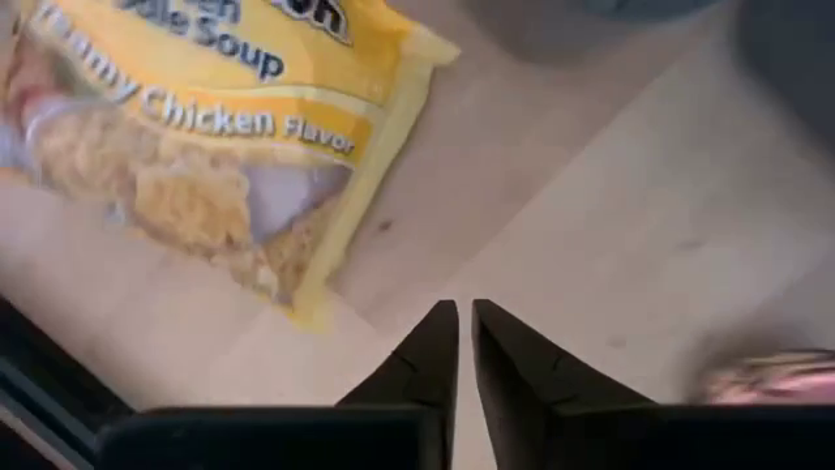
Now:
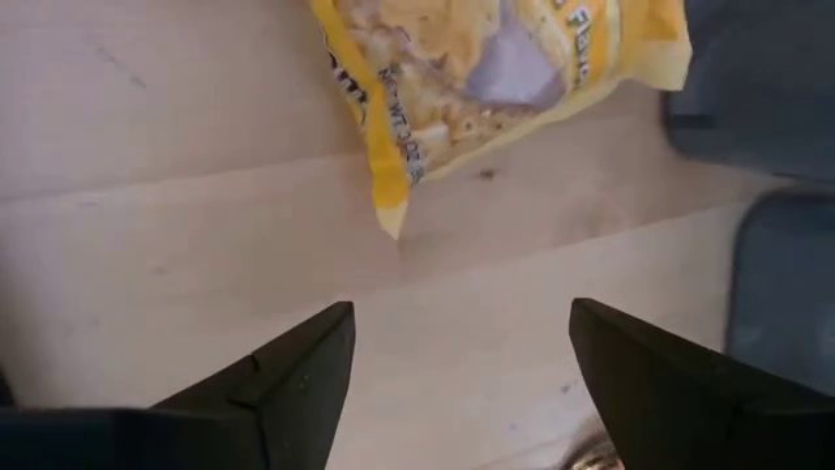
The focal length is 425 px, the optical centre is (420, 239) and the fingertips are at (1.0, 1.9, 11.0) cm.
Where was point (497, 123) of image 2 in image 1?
[304, 229]
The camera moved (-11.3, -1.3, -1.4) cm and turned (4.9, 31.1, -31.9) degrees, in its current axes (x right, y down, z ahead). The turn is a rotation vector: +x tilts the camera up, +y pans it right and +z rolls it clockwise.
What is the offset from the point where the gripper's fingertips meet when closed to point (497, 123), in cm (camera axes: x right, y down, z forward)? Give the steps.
In image 1: (304, 229)
Lens distortion: small
With the camera's turn undone = (304, 229) rotated by (-4.9, -31.1, 31.9) degrees = (18, 106)
Shift in x = 18 - 497 = -479 px
Pixels from centre = 18 - 420 = -402 px
Depth = (focal length · move right - pixels from centre · move ahead) / shift = (425 · (-11.3) - (-402) · (-1.4)) / (-479) = (-4802.5 - 562.8) / (-479) = -5365.3 / (-479) = 11.2 cm
Right of the camera = (x - centre x) · depth / focal length = (497 - 420) · 11.2 / 425 = 2.0 cm
Down from the camera = (y - centre y) · depth / focal length = (123 - 239) · 11.2 / 425 = -3.1 cm
Offset = (right, down, depth) - fingertips = (2.0, -3.1, 11.2) - (1.0, 1.9, 11.0) = (1.0, -5.0, 0.2) cm
Between the fingers? no
